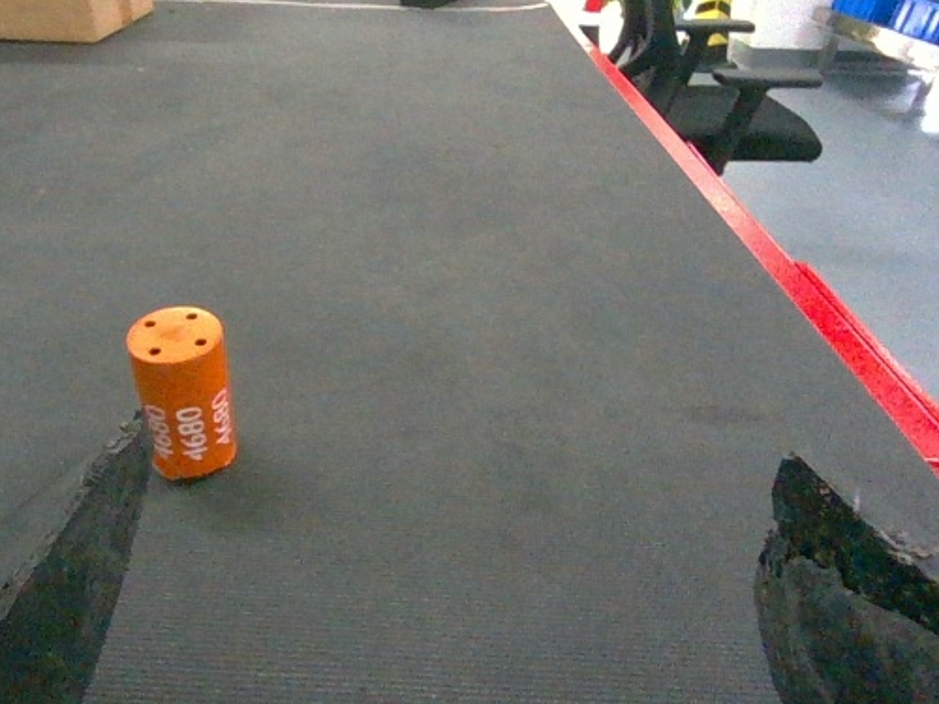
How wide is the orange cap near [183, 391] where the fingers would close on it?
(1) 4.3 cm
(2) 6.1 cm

1

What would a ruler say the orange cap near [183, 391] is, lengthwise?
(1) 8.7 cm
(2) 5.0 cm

1

